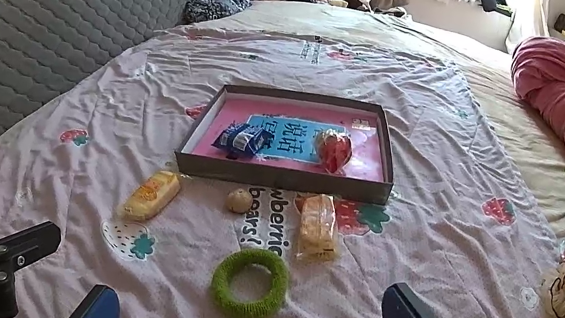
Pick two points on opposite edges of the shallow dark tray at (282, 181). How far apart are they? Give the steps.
Actual size ≈ 31.8 cm
Opposite edges: (195, 126), (392, 155)
Apparent size = √((392 − 195)² + (155 − 126)²) = 199 px
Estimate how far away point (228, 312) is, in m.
0.272
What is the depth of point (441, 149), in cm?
48.6
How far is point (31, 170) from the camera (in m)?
0.443
